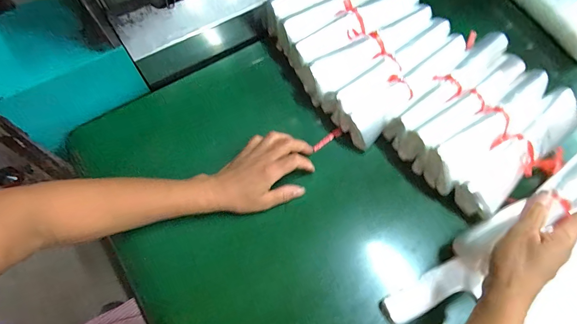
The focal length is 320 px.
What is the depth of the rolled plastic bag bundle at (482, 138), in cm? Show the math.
Edges: (427, 183), (547, 76)
Physical size ≈ 21.7 cm
Size in pixels = √((547 - 427)² + (183 - 76)²) = 161 px
Depth = focal length · physical size / size in pixels = 320 · 21.7 / 161 = 43.1 cm
